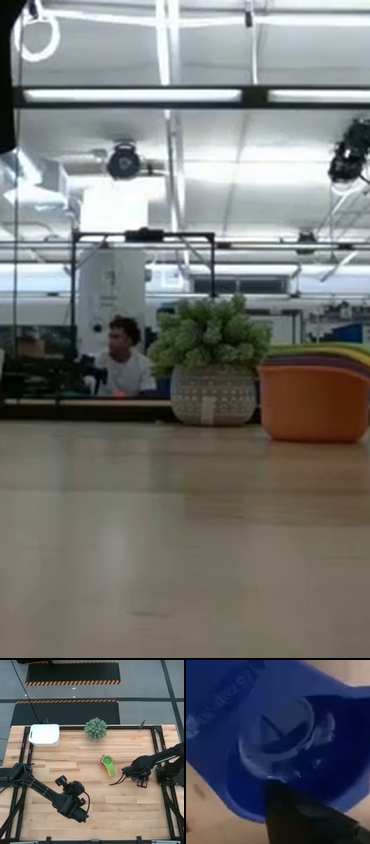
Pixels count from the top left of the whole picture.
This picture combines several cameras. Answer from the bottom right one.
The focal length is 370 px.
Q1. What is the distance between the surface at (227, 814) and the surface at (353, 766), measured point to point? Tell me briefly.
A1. About 60 millimeters.

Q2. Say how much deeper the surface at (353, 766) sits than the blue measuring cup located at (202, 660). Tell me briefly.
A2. 40 millimeters farther.

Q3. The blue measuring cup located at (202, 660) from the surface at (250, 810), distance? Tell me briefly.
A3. About 53 millimeters, straight-line.

